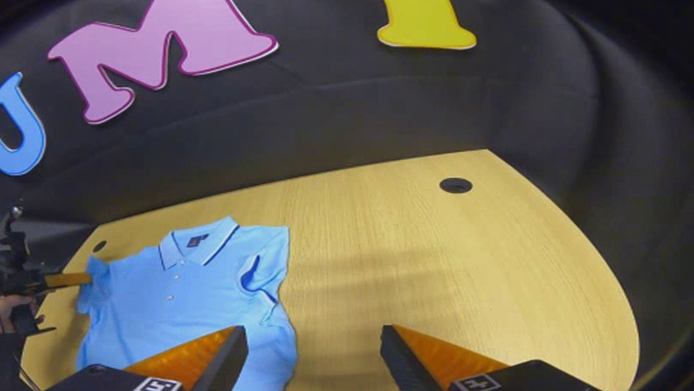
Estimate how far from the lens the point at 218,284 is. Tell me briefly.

Around 32.9 cm.

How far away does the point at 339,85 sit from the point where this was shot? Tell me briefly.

Approximately 40.7 cm.

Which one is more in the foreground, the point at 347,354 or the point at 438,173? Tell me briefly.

That's the point at 347,354.

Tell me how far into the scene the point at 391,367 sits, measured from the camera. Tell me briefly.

Estimated at 10.8 cm.

